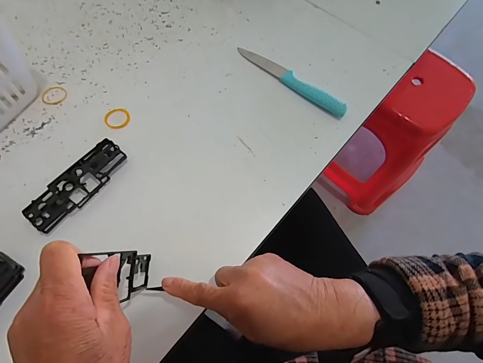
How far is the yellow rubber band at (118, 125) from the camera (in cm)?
38.1
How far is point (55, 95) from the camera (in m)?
0.389
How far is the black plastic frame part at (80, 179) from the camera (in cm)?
33.7
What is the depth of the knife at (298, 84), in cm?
41.1
